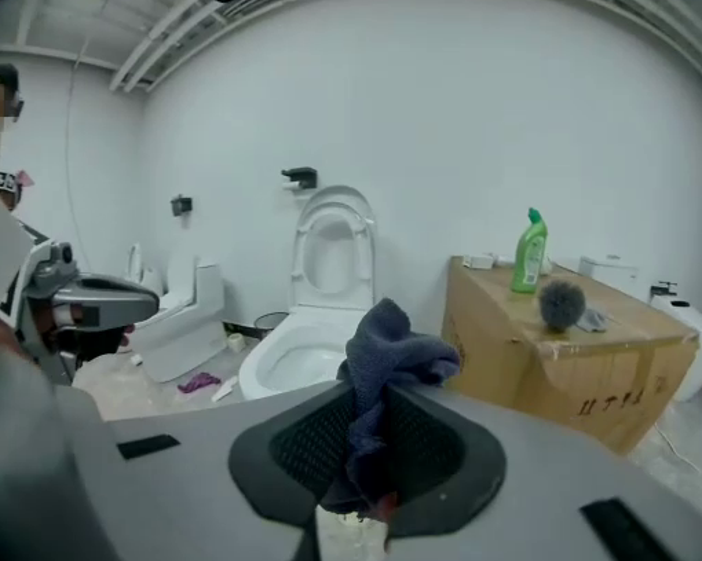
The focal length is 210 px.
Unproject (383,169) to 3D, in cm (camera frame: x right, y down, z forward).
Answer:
(15.1, -54.4, 93.6)

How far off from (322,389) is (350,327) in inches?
27.62

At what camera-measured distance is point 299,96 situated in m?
0.945

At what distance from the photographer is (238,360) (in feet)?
3.979

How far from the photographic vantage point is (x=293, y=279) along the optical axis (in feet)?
2.888

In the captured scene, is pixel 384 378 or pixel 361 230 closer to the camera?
pixel 384 378

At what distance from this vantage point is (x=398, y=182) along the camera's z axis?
36.63 inches

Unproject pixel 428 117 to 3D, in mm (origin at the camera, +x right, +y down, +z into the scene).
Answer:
(356, -787, 798)

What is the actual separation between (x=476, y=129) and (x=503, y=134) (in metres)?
0.133

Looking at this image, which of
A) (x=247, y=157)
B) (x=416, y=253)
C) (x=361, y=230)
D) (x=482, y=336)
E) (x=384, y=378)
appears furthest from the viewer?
(x=247, y=157)

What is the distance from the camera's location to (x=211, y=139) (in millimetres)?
1185

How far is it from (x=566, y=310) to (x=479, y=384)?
26.4 cm

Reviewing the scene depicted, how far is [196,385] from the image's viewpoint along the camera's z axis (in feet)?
3.154

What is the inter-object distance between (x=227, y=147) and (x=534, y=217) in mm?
1675

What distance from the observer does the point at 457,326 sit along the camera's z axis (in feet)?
2.092

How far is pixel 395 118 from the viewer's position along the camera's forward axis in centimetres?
84.6

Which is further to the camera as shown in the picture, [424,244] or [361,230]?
[424,244]

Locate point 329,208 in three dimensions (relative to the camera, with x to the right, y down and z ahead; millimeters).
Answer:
(-88, -287, 805)

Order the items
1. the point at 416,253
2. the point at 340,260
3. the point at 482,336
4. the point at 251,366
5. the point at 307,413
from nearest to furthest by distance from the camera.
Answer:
the point at 307,413
the point at 482,336
the point at 251,366
the point at 340,260
the point at 416,253

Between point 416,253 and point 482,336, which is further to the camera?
point 416,253

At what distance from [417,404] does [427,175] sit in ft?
3.383

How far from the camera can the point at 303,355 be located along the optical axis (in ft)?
2.483

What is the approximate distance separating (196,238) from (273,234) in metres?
0.780
